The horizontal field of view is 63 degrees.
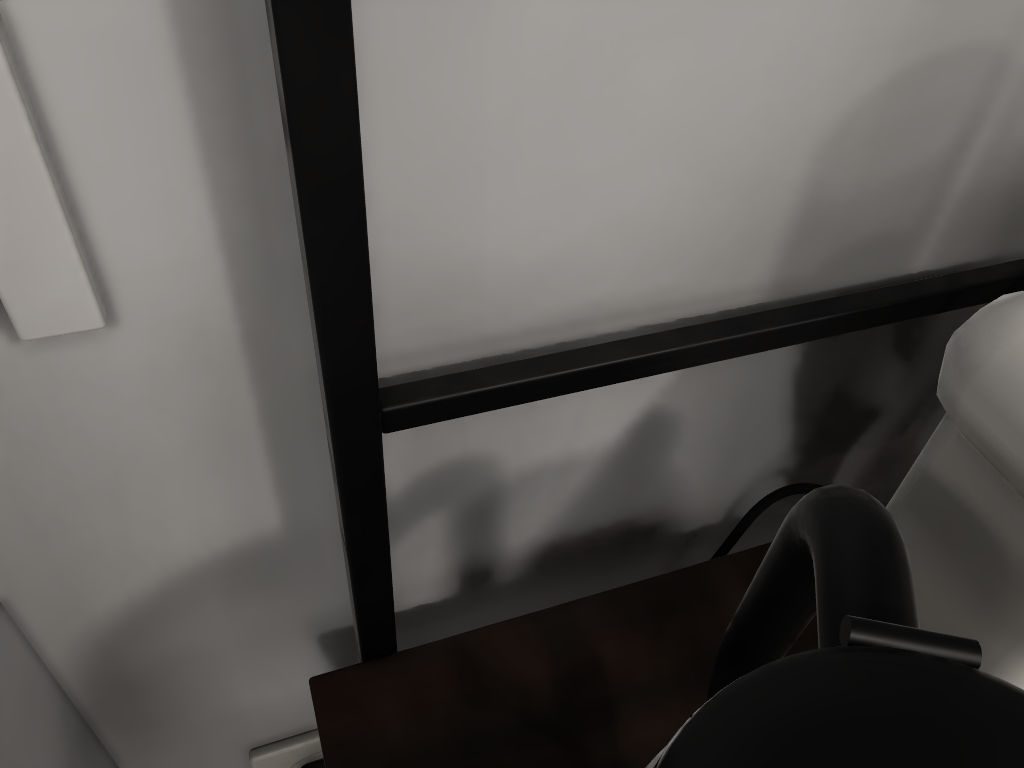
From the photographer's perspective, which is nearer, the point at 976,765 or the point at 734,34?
the point at 976,765

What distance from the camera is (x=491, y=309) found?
33.1 cm

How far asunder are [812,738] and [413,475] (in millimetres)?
250

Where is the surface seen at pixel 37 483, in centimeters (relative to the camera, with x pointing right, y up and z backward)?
(-17.9, -3.8, -31.3)

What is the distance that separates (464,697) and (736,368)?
0.21 meters

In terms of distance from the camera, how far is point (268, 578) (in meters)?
0.40

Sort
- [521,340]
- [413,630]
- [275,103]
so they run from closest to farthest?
[275,103] → [521,340] → [413,630]

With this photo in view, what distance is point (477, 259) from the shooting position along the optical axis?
0.31 meters

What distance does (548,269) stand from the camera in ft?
1.07

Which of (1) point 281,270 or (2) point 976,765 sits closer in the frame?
(2) point 976,765

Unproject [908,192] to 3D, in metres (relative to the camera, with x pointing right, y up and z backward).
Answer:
(0.176, 0.085, -0.368)

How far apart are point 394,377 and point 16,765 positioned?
0.708 ft

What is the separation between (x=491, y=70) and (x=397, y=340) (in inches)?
4.37

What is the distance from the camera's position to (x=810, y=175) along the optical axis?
34.0 cm

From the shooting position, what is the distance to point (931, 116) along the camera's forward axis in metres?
0.34

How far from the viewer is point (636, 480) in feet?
1.50

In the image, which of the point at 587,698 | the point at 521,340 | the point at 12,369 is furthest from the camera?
the point at 587,698

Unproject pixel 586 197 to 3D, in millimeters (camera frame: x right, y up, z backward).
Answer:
(28, 69, -308)

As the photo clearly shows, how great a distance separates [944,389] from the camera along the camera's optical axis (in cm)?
30.7

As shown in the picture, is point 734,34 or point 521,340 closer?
point 734,34

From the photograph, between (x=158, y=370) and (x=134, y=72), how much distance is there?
0.359ft

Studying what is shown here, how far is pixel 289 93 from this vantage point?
0.20m

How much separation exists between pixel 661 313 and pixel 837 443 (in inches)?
8.06
